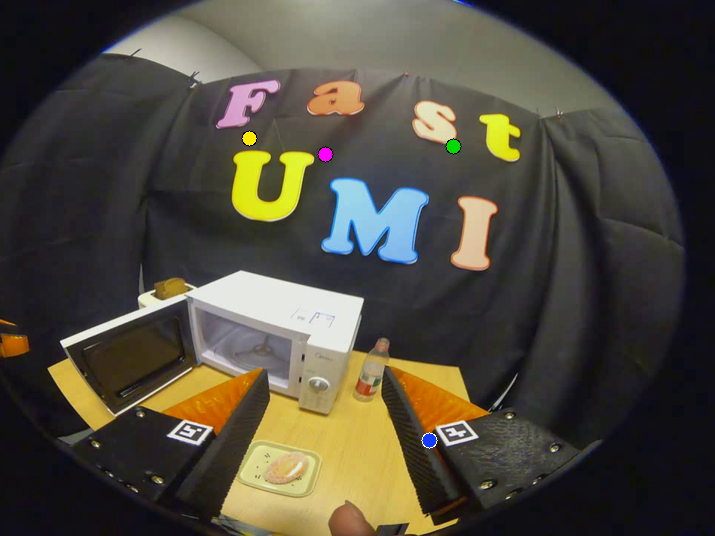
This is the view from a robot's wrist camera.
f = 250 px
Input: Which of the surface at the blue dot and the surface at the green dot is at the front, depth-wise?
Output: surface at the blue dot
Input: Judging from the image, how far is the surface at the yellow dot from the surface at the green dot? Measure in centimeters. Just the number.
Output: 78.1
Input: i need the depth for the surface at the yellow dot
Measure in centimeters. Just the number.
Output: 73.3
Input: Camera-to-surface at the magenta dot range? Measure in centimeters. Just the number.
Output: 75.1
